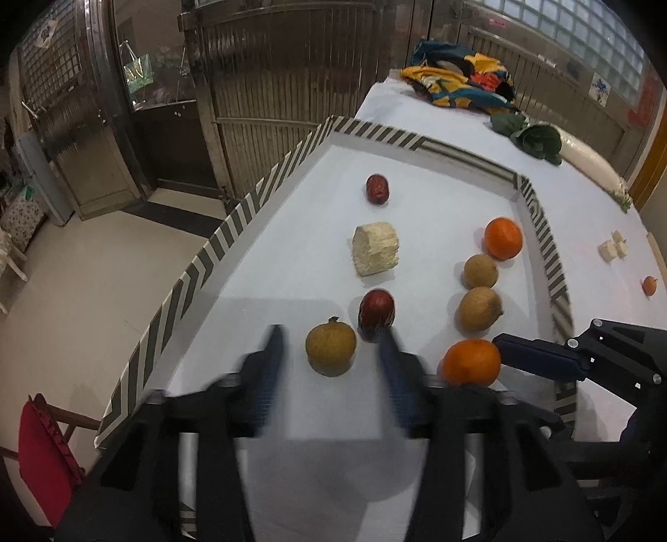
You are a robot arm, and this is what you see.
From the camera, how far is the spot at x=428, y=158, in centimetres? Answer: 23.5 cm
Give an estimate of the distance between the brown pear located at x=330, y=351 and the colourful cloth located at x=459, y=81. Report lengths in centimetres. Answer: 56.1 cm
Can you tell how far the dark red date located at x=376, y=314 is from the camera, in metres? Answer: 0.124 m
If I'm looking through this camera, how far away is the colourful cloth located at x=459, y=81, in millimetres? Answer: 367 mm
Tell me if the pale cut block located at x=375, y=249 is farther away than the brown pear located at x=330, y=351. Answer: yes
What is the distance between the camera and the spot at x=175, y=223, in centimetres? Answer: 128.1 cm
